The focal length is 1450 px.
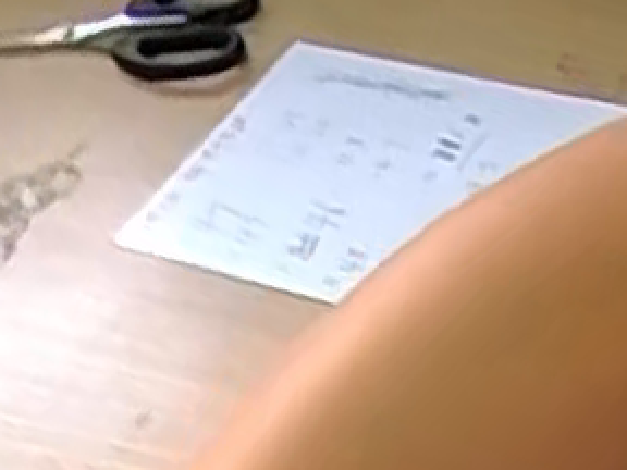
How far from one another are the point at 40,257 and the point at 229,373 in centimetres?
9.3

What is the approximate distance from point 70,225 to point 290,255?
83 millimetres

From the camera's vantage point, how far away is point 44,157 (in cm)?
55.0

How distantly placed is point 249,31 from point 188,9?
0.03 metres

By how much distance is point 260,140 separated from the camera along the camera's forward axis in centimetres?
54.3

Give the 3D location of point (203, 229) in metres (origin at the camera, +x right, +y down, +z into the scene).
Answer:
(-0.037, -0.002, 0.504)

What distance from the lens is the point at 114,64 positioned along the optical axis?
590mm

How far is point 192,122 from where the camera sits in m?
0.56

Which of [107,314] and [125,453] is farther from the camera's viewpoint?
[107,314]

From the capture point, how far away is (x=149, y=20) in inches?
23.79

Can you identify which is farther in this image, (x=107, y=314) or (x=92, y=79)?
(x=92, y=79)

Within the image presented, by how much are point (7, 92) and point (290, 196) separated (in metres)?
0.14

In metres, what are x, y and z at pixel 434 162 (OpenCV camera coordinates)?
(0.043, -0.026, 0.518)

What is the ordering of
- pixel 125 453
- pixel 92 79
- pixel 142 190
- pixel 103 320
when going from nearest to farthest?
pixel 125 453, pixel 103 320, pixel 142 190, pixel 92 79

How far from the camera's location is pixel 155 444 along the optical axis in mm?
438

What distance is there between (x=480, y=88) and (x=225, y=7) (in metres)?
0.12

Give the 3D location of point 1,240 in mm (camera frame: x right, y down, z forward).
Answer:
(-108, 2, 519)

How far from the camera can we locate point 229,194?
1.691 ft

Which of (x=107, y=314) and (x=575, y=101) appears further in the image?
(x=575, y=101)

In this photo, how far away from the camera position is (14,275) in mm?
505

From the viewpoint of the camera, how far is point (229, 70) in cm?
58.7

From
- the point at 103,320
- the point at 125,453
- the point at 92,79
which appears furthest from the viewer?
the point at 92,79

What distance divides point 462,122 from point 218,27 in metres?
0.12
